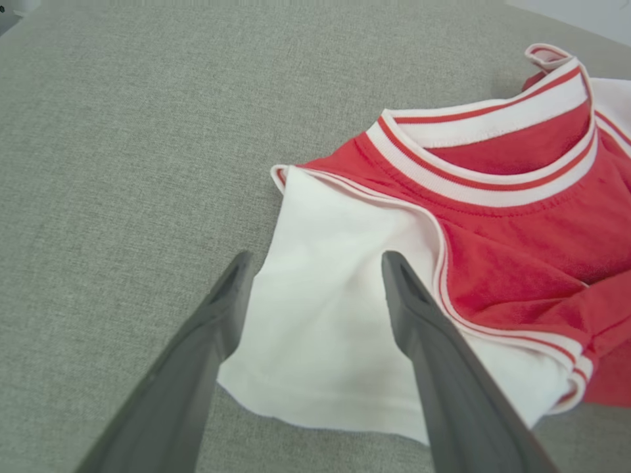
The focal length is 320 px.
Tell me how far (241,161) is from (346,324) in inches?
3.68

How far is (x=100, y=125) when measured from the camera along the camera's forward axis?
0.164m

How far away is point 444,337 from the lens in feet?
0.229

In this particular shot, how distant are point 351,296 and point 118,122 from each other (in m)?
0.150

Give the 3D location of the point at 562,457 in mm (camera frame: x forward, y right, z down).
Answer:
(131, 103, 93)

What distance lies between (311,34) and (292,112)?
77 mm

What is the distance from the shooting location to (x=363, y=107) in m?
0.184

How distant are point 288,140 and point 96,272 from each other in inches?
4.29

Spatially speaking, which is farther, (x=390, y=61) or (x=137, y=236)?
(x=390, y=61)

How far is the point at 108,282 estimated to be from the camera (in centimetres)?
13.6

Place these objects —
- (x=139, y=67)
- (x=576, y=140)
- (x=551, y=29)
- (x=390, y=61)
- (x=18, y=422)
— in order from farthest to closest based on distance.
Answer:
(x=551, y=29)
(x=390, y=61)
(x=139, y=67)
(x=576, y=140)
(x=18, y=422)

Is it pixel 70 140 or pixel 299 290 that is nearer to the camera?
pixel 299 290

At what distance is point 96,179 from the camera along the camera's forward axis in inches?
5.96

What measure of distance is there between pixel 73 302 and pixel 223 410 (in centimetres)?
7.7

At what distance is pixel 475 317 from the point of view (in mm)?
132

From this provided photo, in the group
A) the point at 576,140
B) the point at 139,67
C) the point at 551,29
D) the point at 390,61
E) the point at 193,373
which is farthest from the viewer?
the point at 551,29

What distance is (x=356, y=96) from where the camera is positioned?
187 mm

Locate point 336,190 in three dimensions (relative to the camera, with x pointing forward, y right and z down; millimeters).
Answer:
(142, 9, -20)

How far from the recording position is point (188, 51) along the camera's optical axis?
0.194m

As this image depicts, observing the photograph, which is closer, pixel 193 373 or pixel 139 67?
pixel 193 373

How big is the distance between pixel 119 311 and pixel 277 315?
0.220 feet

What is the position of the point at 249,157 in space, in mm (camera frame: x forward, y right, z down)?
(162, -34, -40)

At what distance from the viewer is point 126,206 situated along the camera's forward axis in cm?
14.8
